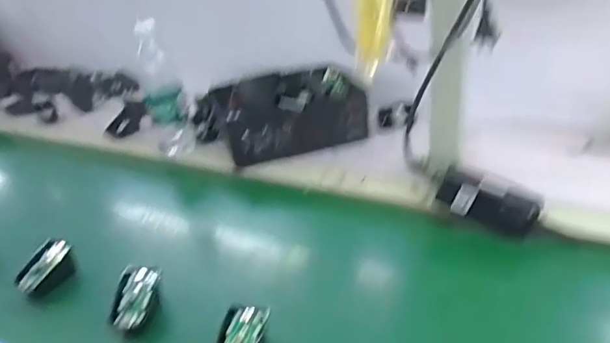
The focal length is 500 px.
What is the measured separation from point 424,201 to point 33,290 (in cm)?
50.8

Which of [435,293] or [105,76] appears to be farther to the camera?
[105,76]

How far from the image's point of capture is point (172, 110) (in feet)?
2.75

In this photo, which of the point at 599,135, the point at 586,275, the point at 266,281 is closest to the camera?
the point at 586,275

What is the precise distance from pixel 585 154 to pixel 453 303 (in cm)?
28.0

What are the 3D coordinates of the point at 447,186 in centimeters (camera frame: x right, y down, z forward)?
(17.1, 1.8, 59.8)

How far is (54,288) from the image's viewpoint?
0.63 m

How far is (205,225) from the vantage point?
0.92 metres

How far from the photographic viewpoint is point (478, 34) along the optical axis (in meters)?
0.56

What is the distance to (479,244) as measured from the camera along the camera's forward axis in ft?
2.21

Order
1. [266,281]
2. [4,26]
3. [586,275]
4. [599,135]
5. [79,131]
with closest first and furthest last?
1. [586,275]
2. [599,135]
3. [266,281]
4. [79,131]
5. [4,26]

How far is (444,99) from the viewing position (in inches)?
23.66

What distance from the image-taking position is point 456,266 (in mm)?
688

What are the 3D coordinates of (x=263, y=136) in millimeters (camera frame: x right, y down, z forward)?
(-66, -57, 793)

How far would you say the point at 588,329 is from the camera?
2.053 ft

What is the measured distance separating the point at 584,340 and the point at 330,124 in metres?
0.47

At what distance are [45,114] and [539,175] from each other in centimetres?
102.1

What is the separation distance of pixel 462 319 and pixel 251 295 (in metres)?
0.36

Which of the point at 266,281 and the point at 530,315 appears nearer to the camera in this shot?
the point at 530,315

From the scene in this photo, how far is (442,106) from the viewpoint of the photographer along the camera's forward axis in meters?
0.60

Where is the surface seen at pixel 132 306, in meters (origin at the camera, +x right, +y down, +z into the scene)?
(-0.191, 0.149, 0.549)

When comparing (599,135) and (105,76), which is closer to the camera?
(599,135)

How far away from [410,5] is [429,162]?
0.20 metres
